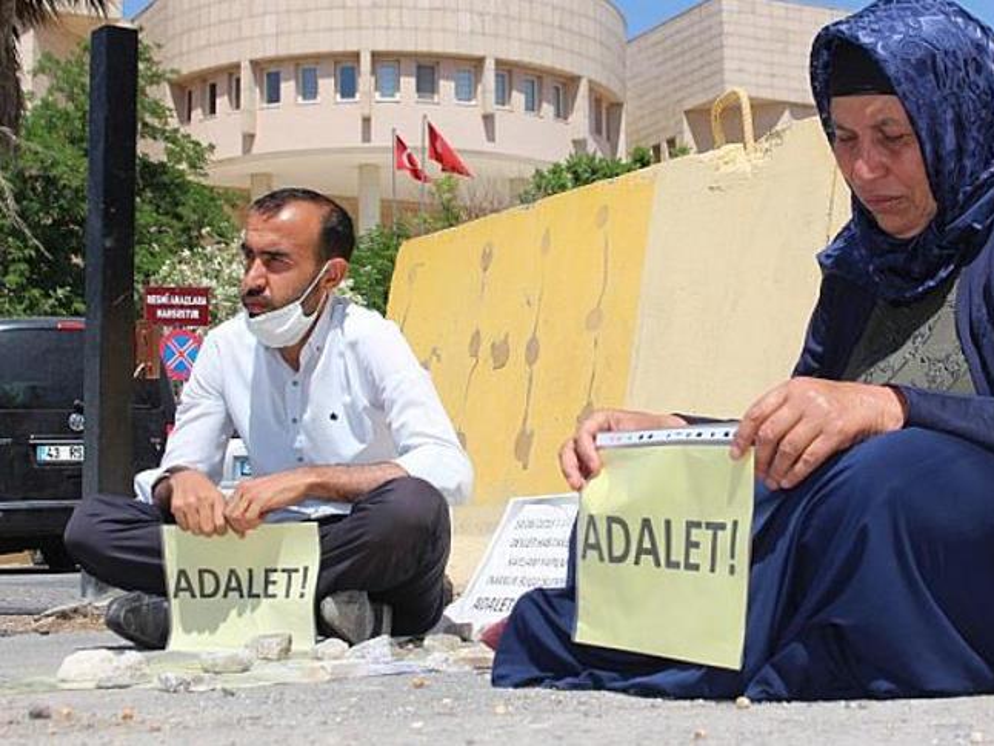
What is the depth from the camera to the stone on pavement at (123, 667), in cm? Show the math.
Edge pixels: (98, 679), (147, 679)
Real size across the view ~ 10.7 cm
Size in pixels = 147 - 98 = 49 px
Focal length ~ 1750 px
Depth = focal length * real size / size in pixels = 1750 * 10.7 / 49 = 382.1 cm
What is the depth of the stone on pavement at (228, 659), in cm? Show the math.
Edge pixels: (199, 664), (256, 659)
Real size across the view ~ 12.6 cm
Size in pixels = sqrt((256 - 199)**2 + (664 - 659)**2) = 57 px
Depth = focal length * real size / size in pixels = 1750 * 12.6 / 57 = 386.8 cm
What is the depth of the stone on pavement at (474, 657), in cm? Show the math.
Edge pixels: (449, 654), (493, 660)
Real size across the view ~ 10.3 cm
Size in pixels = sqrt((493 - 449)**2 + (660 - 654)**2) = 44 px
Depth = focal length * real size / size in pixels = 1750 * 10.3 / 44 = 409.7 cm
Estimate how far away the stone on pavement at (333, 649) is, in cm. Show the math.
Edge pixels: (312, 651), (349, 647)
Real size across the view ~ 9.0 cm
Size in pixels = sqrt((349 - 312)**2 + (651 - 647)**2) = 37 px
Depth = focal length * real size / size in pixels = 1750 * 9.0 / 37 = 425.7 cm
